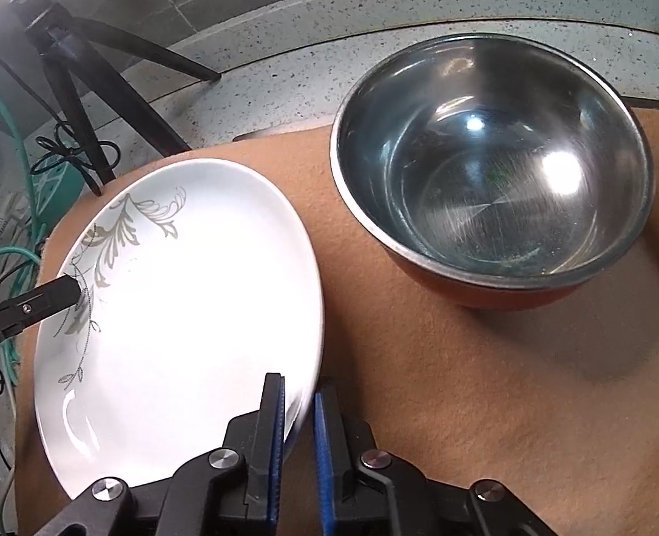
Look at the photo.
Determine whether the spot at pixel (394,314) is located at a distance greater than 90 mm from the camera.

yes

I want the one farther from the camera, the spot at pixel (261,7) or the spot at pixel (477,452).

the spot at pixel (261,7)

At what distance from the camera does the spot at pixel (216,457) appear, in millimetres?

71 mm

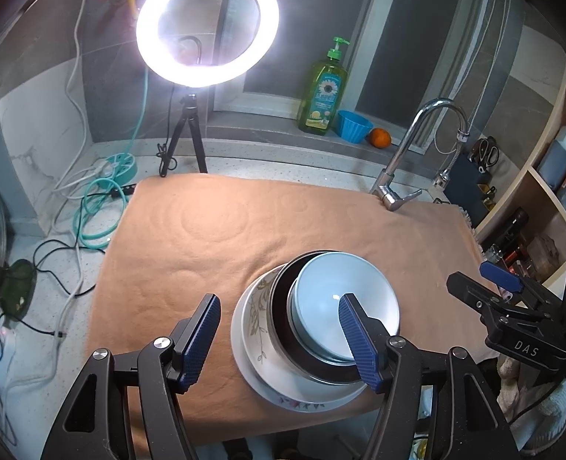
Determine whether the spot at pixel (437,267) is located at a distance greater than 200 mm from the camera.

yes

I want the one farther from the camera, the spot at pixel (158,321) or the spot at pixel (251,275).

the spot at pixel (251,275)

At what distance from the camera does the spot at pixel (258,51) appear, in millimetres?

337 mm

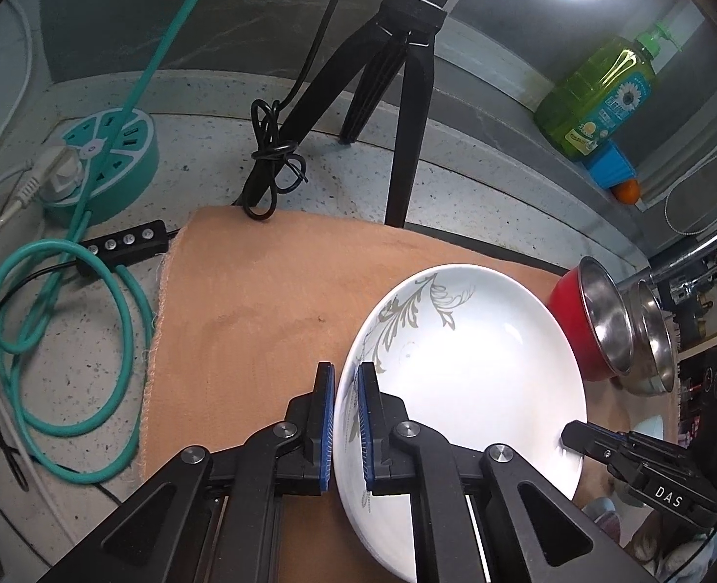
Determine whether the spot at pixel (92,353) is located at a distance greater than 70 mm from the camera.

yes

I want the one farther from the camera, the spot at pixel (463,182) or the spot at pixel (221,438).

the spot at pixel (463,182)

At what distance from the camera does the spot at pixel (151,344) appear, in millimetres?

112 mm

